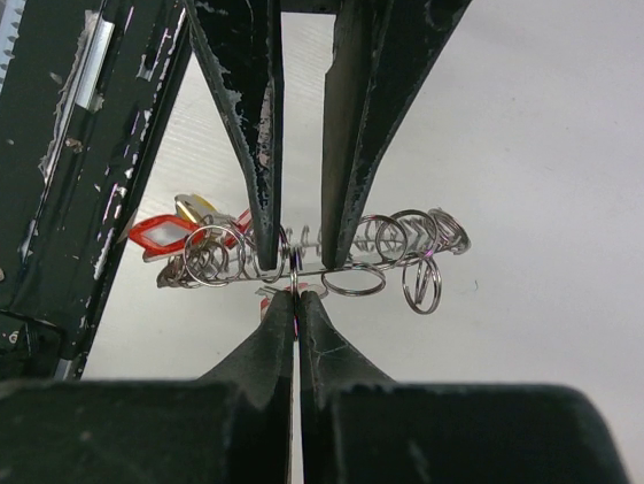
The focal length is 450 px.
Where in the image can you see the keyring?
(390, 242)

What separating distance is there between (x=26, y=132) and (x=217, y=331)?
0.735 ft

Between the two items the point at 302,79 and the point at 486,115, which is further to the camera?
the point at 486,115

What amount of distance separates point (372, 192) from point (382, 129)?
0.955 ft

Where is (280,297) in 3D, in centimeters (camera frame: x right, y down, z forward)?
(-1.2, 1.6, 13.4)

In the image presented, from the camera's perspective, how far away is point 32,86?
342mm

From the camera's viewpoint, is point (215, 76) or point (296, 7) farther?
point (296, 7)

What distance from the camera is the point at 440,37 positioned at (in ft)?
0.296

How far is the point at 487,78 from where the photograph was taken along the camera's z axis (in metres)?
0.392

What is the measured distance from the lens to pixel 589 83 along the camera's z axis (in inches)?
15.92

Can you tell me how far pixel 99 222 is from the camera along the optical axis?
1.202ft

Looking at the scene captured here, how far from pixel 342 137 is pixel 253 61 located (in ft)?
0.106

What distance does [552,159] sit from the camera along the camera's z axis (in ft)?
1.346

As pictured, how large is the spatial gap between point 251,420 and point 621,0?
1.632 feet

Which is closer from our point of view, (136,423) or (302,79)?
(136,423)

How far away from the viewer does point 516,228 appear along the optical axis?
16.35 inches

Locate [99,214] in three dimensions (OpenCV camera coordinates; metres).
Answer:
(-0.186, -0.023, 0.365)

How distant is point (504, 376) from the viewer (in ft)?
1.430
